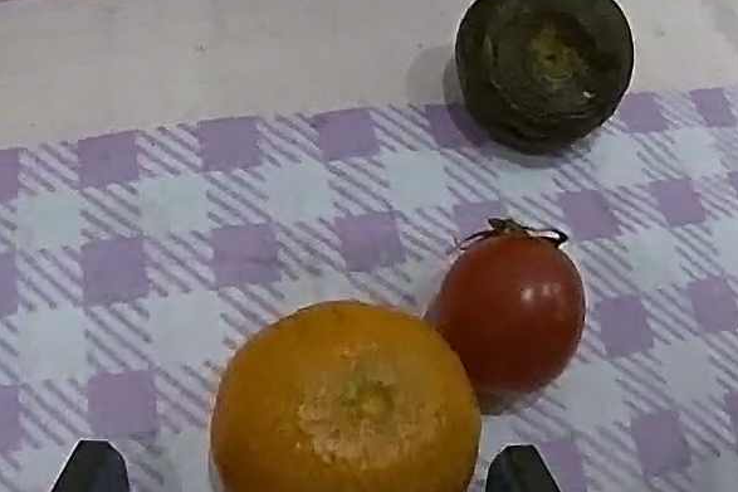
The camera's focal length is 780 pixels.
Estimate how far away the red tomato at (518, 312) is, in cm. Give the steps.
Real size: about 3.0 cm
Endpoints: (470, 235), (559, 376)
Size in the image = sqrt((559 - 470)^2 + (376 - 235)^2) = 167 px
Distance = focal length * real size / size in the image = 780 * 3.0 / 167 = 14.0 cm
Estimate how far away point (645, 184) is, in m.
0.171
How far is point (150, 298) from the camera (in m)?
0.147
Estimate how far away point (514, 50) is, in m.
0.156
